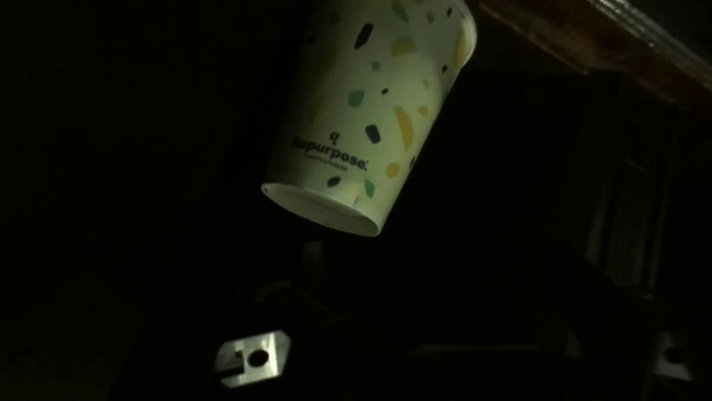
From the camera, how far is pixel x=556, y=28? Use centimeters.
18.9

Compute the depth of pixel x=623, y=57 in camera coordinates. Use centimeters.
19.4

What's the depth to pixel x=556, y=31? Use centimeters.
19.1

